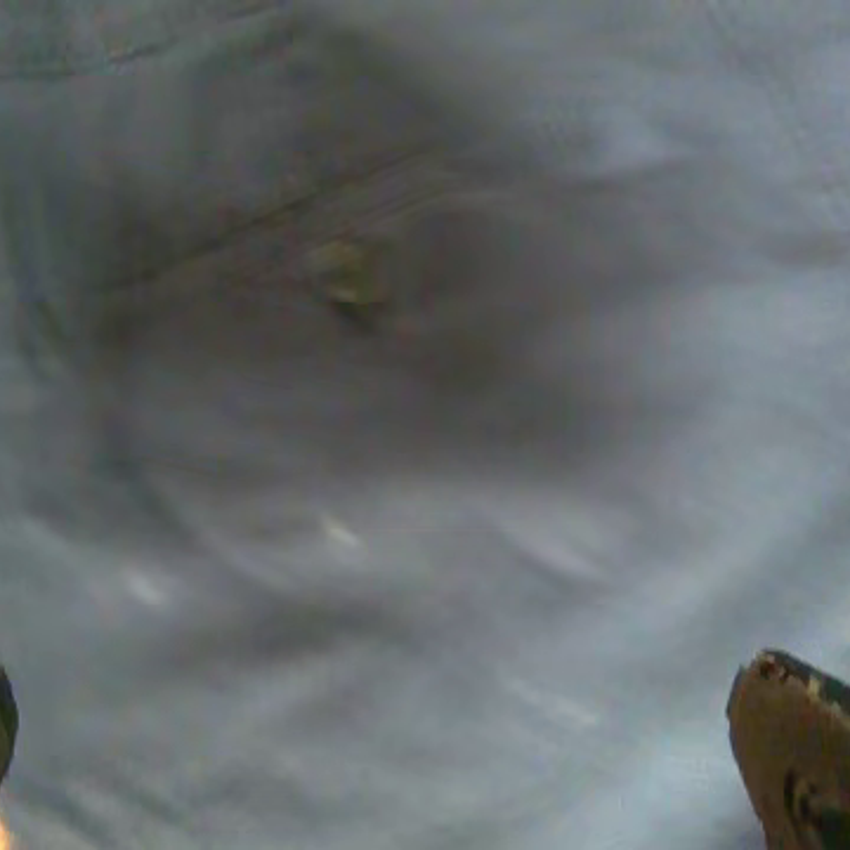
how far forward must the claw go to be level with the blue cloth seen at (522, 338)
0.126 m
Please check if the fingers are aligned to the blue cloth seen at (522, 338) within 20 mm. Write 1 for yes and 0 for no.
0
